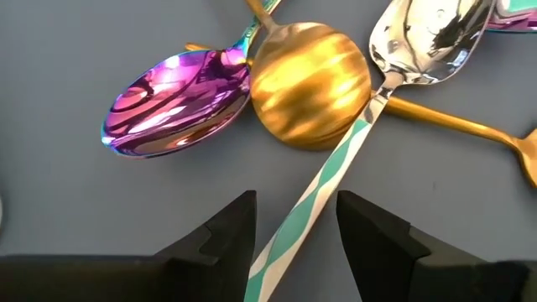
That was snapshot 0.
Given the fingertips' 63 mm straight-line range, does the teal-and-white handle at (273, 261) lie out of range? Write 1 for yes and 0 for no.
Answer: 0
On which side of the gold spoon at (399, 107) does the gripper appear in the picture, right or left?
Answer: left
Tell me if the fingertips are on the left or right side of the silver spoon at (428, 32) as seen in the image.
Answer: left
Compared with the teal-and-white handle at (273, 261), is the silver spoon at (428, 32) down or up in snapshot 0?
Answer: up
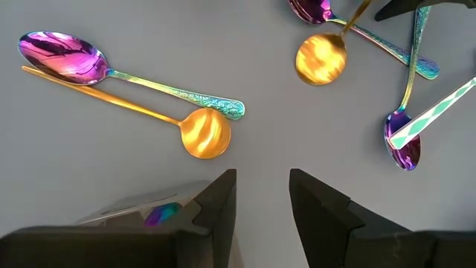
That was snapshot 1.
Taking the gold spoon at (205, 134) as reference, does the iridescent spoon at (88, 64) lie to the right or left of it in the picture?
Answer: left
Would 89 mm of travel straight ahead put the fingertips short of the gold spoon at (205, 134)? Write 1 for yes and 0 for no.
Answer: 1
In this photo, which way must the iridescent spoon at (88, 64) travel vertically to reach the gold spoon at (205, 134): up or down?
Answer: down
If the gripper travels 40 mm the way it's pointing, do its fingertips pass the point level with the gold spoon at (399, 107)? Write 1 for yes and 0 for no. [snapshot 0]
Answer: 1
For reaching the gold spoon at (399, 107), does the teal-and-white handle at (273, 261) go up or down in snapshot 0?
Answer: up
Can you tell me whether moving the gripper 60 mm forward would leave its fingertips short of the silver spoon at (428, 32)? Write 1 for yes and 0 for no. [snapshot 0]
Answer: 0
